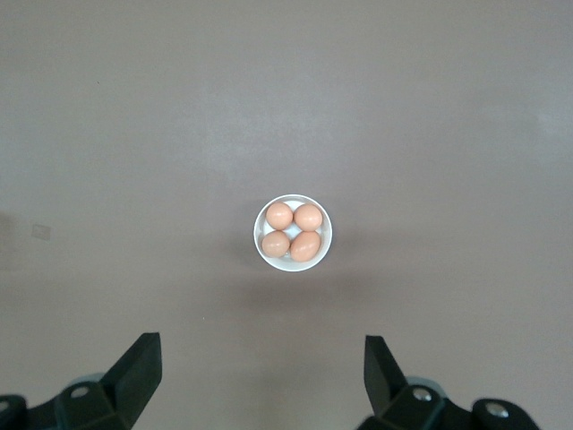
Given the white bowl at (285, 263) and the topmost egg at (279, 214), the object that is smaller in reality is the topmost egg.
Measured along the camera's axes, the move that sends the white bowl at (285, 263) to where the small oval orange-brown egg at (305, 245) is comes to 3 cm to the right, 3 cm up and 1 cm back.
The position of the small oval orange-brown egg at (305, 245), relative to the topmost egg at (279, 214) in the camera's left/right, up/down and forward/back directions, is 4 cm to the right, 5 cm down and 1 cm forward.
